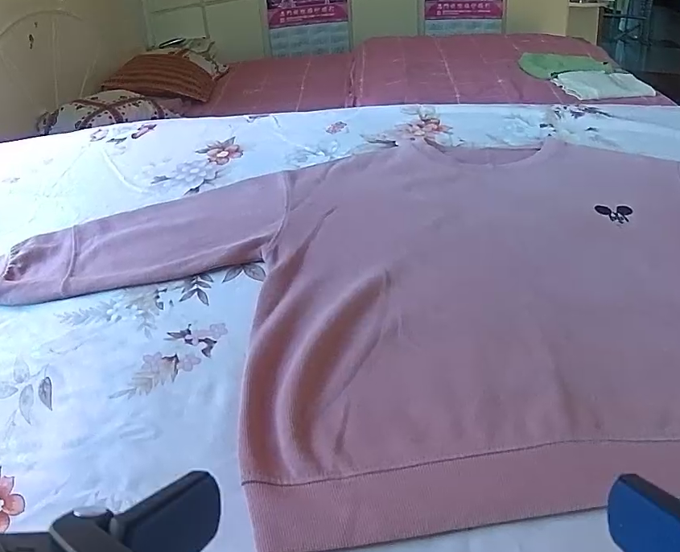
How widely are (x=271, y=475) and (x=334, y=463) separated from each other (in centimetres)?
3.8

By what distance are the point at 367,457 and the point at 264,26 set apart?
270.9 cm

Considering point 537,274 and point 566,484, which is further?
point 537,274

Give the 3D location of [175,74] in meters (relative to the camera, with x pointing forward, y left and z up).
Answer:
(1.978, 0.591, 0.711)

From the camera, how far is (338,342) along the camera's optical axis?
0.41 metres

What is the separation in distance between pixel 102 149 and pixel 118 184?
14.2 centimetres

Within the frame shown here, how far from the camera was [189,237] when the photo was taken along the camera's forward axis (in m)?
0.57

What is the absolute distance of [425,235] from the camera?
20.63 inches

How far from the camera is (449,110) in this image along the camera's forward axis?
0.86 meters

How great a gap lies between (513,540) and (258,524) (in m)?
0.14

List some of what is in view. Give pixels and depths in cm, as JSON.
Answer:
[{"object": "small dark emblem", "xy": [614, 215], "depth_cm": 54.7}, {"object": "pink long-sleeved sweater", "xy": [513, 337], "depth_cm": 40.4}]

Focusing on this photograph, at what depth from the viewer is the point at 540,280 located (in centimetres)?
46.0

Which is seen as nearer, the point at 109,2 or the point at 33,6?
the point at 33,6

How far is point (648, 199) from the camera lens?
0.57m

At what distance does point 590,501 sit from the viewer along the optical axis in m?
0.30

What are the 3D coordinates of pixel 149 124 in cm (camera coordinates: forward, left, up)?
(92.9, 31.5, 25.0)

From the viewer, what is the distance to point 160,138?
2.899 ft

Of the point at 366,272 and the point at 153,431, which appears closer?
the point at 153,431
